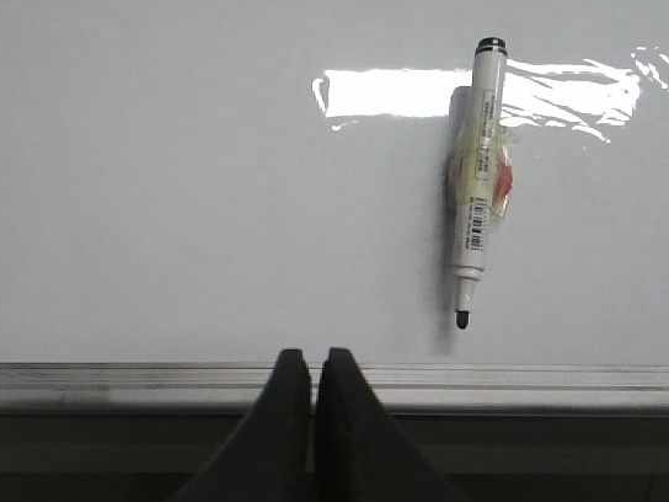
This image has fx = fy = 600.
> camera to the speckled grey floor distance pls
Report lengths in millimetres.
Speckled grey floor not found
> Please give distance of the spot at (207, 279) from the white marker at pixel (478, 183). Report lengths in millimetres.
131 mm
